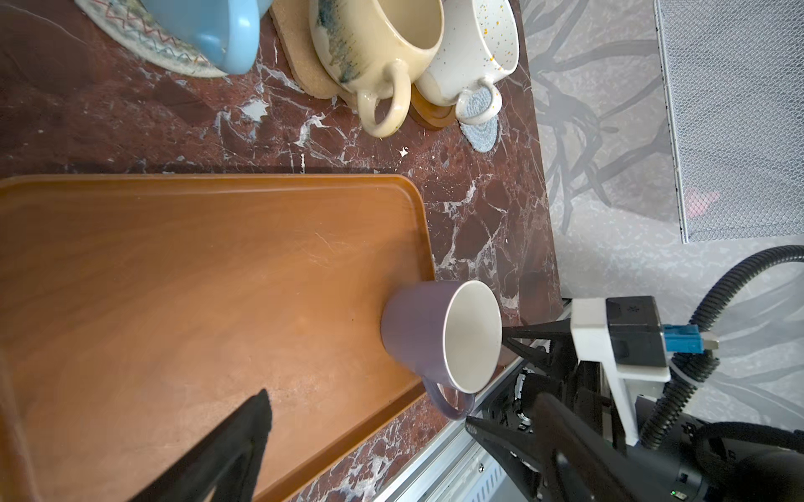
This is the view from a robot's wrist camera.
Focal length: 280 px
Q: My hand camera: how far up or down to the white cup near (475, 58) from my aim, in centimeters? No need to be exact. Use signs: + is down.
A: -12
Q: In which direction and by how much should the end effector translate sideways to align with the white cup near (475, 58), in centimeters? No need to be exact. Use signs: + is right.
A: 8
